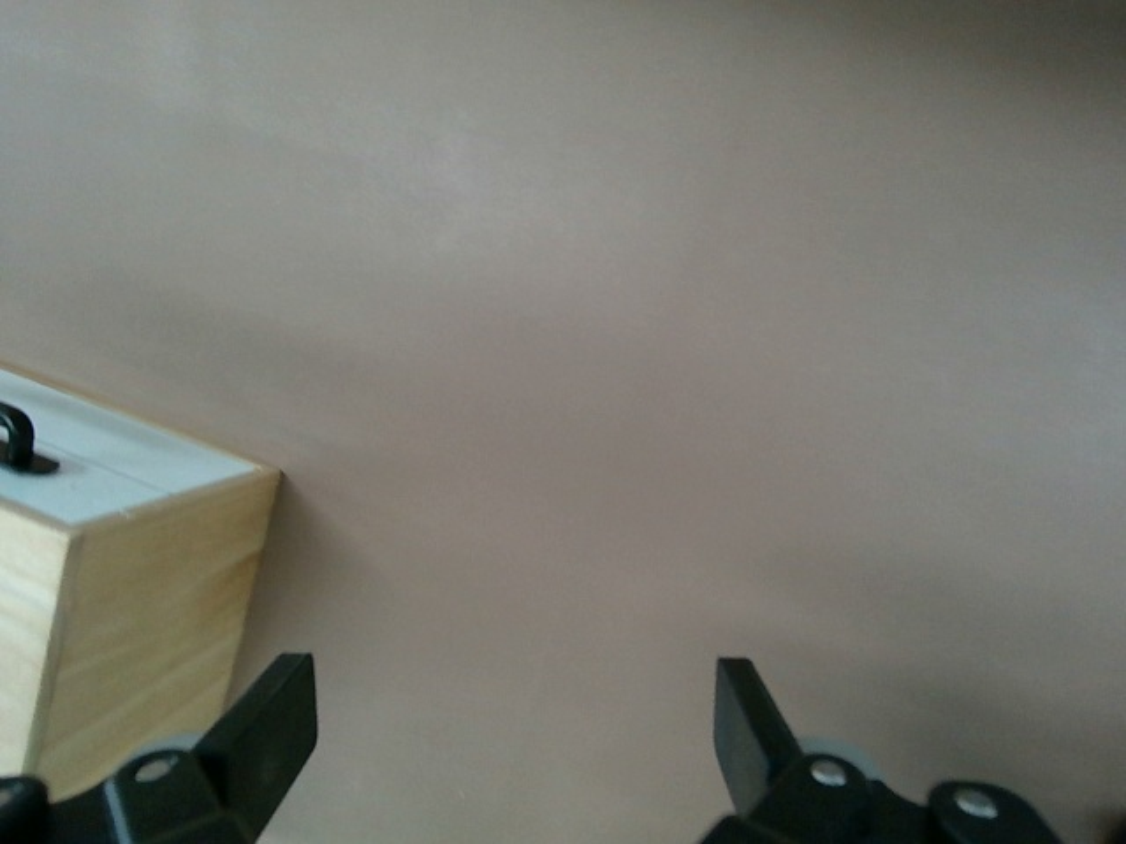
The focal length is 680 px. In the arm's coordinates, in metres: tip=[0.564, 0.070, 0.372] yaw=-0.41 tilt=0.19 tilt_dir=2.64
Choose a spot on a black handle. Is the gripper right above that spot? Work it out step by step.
Black handle: at (18, 458)
Where the gripper would land: (638, 454)
Offset right in the picture ≈ -0.387 m
Offset up in the picture ≈ 0.016 m
Picture right, in the arm's axes = (cos(yaw), sin(yaw)) = (cos(-0.41), sin(-0.41)) = (0.917, -0.399)
Picture up, in the arm's axes = (-sin(yaw), cos(yaw)) = (0.399, 0.917)
Move = offset right · picture right + offset up · picture up = -0.387 · (0.917, -0.399) + 0.016 · (0.399, 0.917) = (-0.348, 0.169) m
Target = tip + move = (0.564, 0.070) + (-0.348, 0.169) = (0.216, 0.239) m
Length of the move = √((-0.348)² + 0.169²) = 0.387 m
Lined up (within 0.02 m)? 0.387 ≥ 0.02, so no
